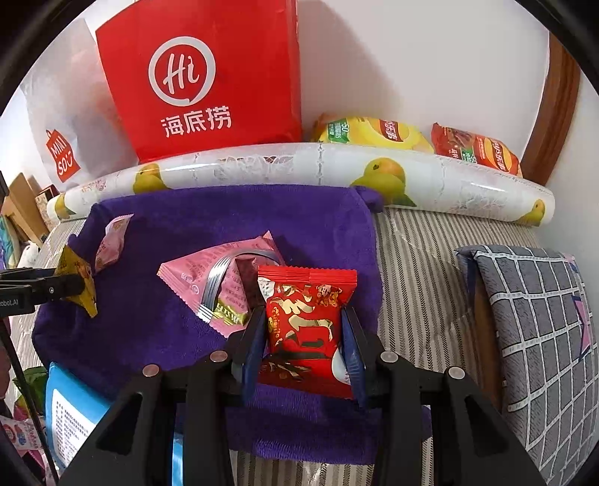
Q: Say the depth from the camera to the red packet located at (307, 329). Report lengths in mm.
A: Around 102 millimetres.
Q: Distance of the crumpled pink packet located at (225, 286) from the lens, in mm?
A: The camera is 123 millimetres from the crumpled pink packet located at (225, 286).
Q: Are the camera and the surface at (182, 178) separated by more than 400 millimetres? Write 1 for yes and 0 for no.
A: 0
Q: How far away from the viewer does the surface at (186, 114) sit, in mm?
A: Its depth is about 199 millimetres.
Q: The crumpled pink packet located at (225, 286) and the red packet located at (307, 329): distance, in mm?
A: Around 53 millimetres, point to point.
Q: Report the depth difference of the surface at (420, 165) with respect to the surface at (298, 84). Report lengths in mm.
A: Something like -45 millimetres.
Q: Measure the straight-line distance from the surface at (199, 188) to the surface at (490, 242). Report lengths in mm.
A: roughly 341 millimetres
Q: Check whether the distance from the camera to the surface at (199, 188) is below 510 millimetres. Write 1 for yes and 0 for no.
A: 1
